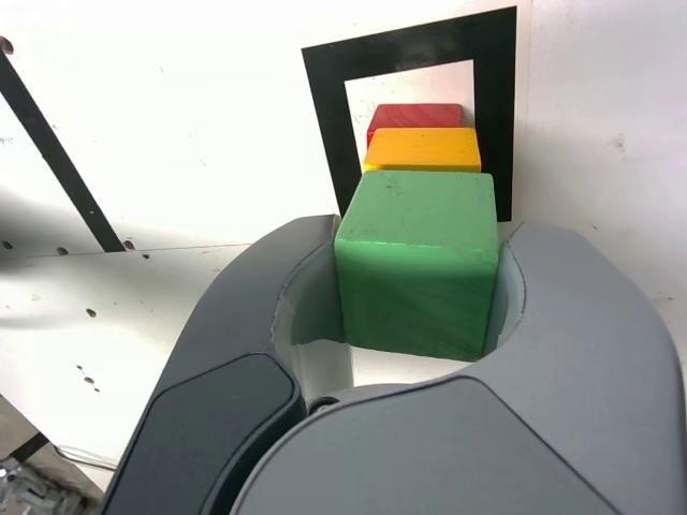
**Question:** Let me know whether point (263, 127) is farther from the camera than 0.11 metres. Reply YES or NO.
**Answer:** YES.

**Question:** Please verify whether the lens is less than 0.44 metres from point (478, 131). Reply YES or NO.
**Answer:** YES.

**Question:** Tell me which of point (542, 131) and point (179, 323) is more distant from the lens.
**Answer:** Point (179, 323).

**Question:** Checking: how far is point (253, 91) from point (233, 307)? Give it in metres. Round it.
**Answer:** 0.17 metres.

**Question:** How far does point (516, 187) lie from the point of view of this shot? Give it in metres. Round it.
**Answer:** 0.22 metres.

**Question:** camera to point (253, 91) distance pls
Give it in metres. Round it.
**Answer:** 0.22 metres.

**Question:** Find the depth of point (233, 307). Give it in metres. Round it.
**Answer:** 0.09 metres.

